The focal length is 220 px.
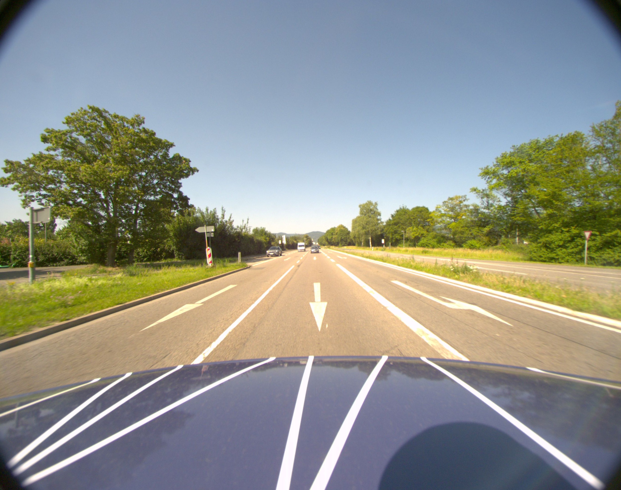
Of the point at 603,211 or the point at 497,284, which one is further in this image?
the point at 603,211

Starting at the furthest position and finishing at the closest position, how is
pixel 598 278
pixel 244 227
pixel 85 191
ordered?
pixel 244 227 → pixel 85 191 → pixel 598 278

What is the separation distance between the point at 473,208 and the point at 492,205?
17.8ft

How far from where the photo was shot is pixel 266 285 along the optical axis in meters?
9.42

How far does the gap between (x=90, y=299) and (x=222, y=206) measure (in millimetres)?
24901

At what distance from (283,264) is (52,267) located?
20527 millimetres

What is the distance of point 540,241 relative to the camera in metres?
20.2

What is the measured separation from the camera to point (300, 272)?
13584mm

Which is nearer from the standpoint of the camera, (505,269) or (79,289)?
(79,289)

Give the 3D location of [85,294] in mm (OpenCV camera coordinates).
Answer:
(-7143, 1488, 6878)

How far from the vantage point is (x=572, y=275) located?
11.7m

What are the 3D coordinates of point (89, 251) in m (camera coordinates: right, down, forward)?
(-16.75, 0.31, 16.47)

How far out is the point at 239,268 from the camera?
1561 centimetres

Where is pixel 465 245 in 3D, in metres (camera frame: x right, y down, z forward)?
(29.79, -0.39, 42.19)

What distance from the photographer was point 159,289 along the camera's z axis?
328 inches

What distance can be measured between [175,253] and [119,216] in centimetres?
712

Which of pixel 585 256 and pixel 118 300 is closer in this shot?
pixel 118 300

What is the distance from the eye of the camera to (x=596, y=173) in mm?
16996

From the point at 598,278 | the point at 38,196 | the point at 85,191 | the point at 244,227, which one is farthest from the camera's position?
the point at 244,227

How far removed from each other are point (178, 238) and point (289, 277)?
19.9m

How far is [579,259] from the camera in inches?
699

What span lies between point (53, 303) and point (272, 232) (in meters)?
58.0

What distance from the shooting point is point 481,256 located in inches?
1053
